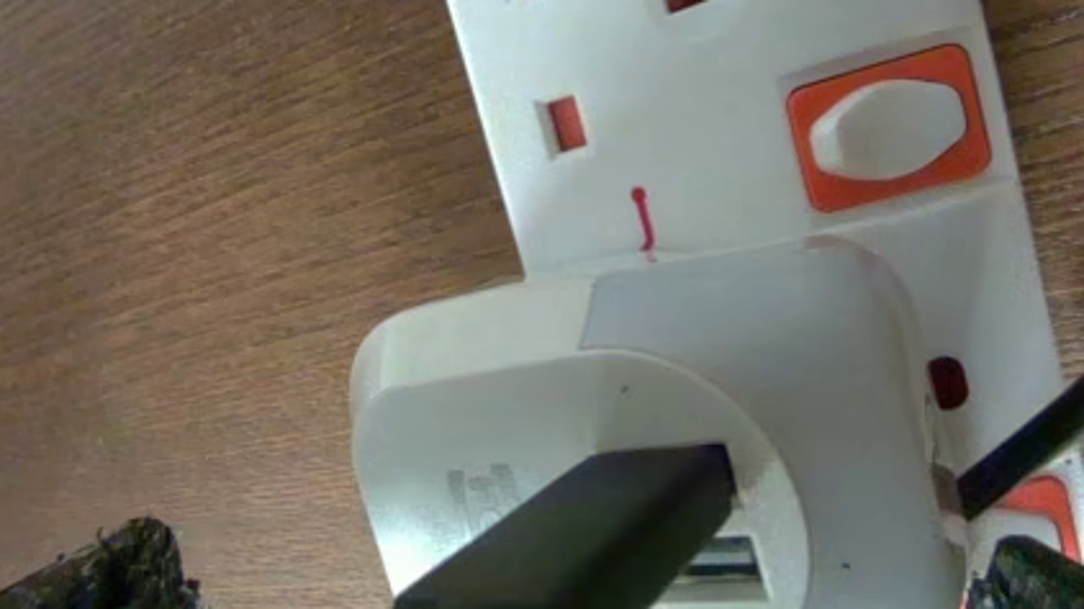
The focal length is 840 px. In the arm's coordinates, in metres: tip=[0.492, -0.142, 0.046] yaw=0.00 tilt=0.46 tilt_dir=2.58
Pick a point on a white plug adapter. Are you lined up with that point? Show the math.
White plug adapter: at (643, 391)
Spot straight below the gripper: (707, 416)
Gap right in the image ≈ 0.010 m, after correcting for the viewing angle (in raw pixels, the point is left of the landing spot)
Gap up in the image ≈ 0.025 m
Image right, in the arm's axes = (cos(yaw), sin(yaw)) = (cos(0.00), sin(0.00)) = (1.000, 0.000)
Image up, in the arm's axes = (-sin(yaw), cos(yaw)) = (0.000, 1.000)
Move = gap right * image right + gap up * image up = 0.010 * (1.000, 0.000) + 0.025 * (0.000, 1.000) = (0.010, 0.025) m
Target = tip + move = (0.492, -0.142) + (0.010, 0.025) = (0.502, -0.117) m
Distance to move = sqrt(0.010^2 + 0.025^2) = 0.027 m
Lined up (within 0.02 m)? 0.027 >= 0.02, so no
